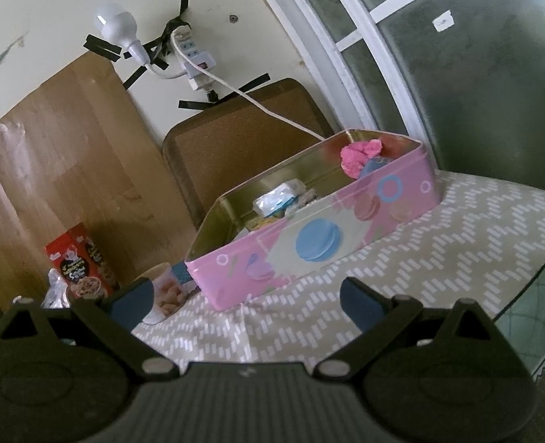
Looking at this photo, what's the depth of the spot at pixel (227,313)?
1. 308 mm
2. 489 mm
1
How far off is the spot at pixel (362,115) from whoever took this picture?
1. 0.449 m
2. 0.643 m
2
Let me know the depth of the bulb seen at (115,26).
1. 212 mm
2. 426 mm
2
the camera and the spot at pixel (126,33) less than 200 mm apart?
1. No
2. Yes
1
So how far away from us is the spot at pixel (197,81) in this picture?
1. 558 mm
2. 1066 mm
1
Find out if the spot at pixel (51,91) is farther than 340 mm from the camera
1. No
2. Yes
2
